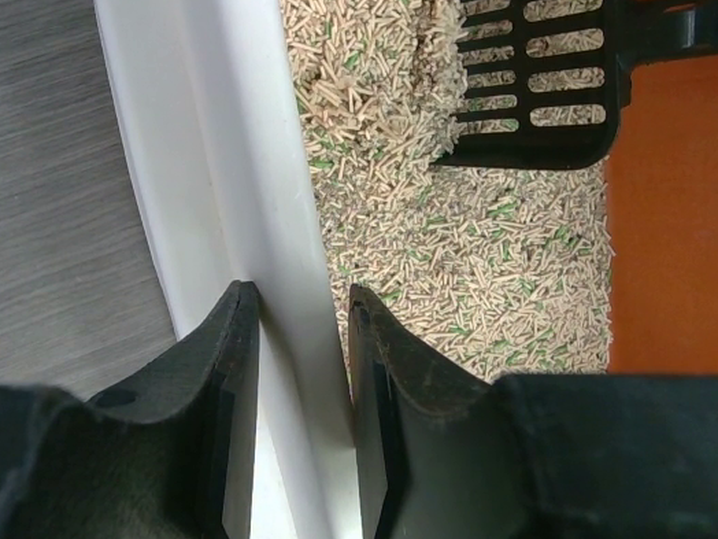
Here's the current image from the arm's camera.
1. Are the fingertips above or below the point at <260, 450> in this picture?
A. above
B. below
A. above
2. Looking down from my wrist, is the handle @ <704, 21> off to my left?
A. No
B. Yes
A. No
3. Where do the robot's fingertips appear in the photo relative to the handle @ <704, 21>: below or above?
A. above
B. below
B. below
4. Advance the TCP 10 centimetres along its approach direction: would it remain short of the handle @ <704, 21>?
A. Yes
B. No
B. No
